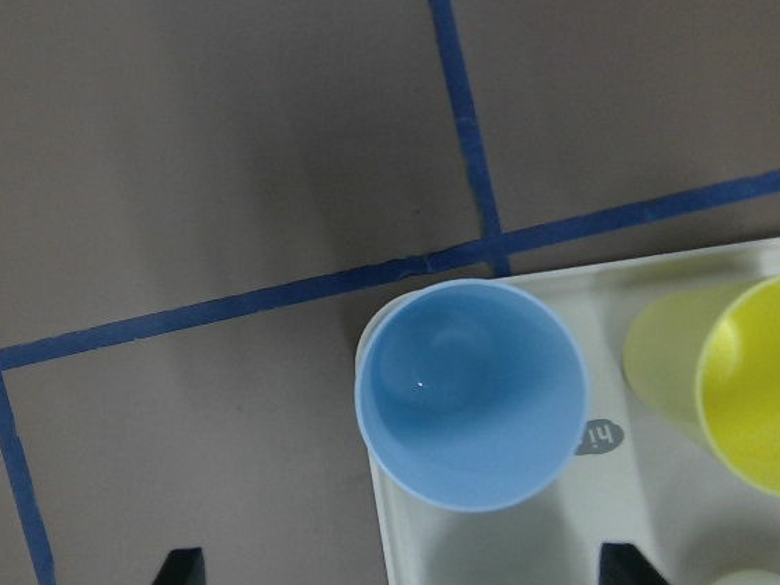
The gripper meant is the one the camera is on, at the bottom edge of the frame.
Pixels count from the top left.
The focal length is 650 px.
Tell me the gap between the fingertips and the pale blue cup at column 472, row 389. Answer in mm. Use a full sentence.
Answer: The pale blue cup at column 472, row 389 sits 136 millimetres from the gripper's fingertips.
